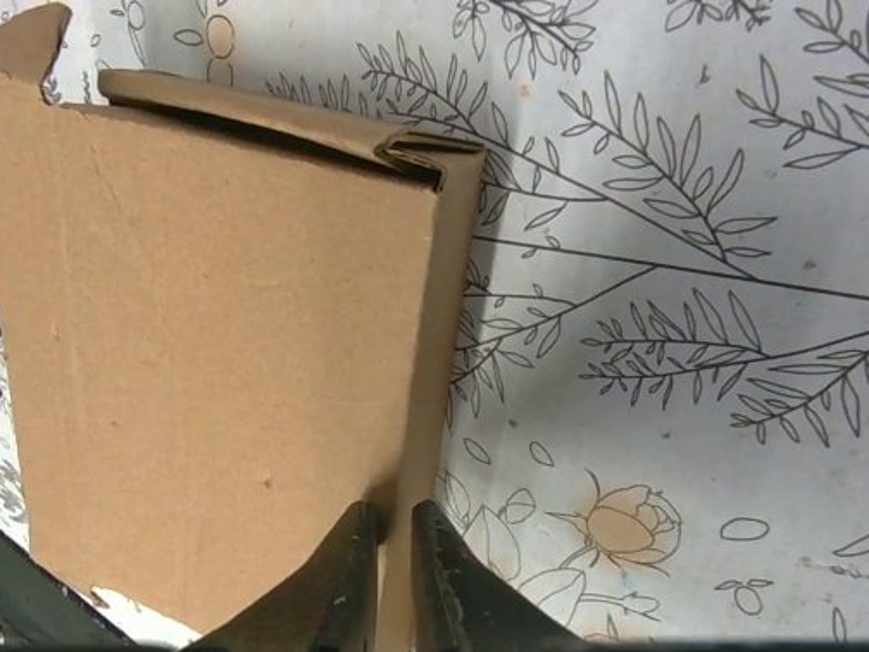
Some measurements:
How far does the TCP still need to travel forward to reach the level of the small brown kraft cardboard box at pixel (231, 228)?
[A] 3.2 cm [B] 1.9 cm [C] 1.1 cm
[A] 3.2 cm
Would you say the small brown kraft cardboard box is left or right of the gripper?
[A] left [B] right
[A] left
